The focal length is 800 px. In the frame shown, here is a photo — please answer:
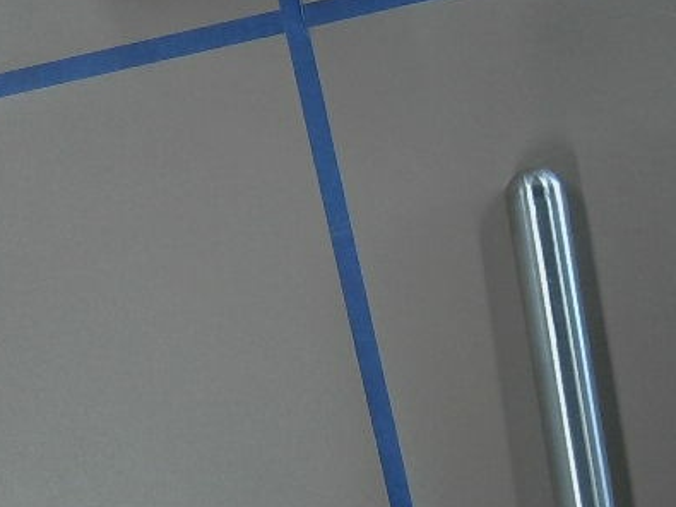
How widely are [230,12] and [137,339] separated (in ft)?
0.481

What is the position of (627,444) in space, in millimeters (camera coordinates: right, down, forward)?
(129, 85, 353)

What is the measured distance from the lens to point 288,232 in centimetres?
34.6

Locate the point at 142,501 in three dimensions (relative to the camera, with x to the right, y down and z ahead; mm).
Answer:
(-88, 111, 356)

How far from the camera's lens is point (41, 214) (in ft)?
1.135

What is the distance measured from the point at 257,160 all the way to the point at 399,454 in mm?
144

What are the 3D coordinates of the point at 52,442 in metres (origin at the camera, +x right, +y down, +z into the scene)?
(-0.128, 0.085, 0.354)

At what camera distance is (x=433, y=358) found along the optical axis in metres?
0.350

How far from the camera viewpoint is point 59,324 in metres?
0.350

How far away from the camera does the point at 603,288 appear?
0.348 m

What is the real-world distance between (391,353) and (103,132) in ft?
0.516

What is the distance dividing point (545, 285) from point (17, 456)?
0.243m

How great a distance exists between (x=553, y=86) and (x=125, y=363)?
8.71 inches

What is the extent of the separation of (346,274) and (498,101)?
99mm

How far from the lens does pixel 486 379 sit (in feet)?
1.152

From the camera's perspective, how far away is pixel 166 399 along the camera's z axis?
0.352 meters

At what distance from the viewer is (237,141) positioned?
1.127 ft

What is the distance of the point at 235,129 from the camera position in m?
0.343
